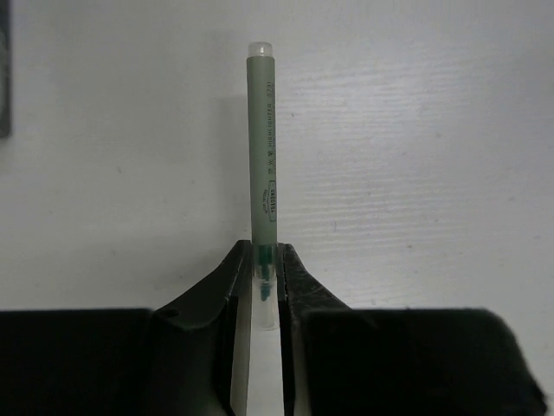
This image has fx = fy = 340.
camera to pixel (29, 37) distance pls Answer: roughly 6.7 in
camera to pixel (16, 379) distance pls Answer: roughly 1.2 in
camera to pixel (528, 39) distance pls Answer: roughly 7.1 in
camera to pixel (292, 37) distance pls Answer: roughly 6.9 in
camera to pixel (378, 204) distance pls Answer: roughly 7.3 in
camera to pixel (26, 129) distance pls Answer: roughly 6.9 in
